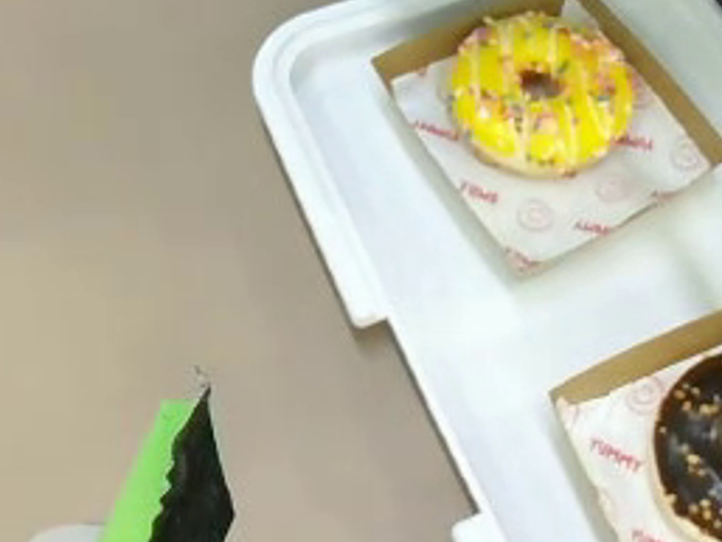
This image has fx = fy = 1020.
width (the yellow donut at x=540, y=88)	9.2 centimeters
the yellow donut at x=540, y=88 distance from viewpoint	51.0 centimeters
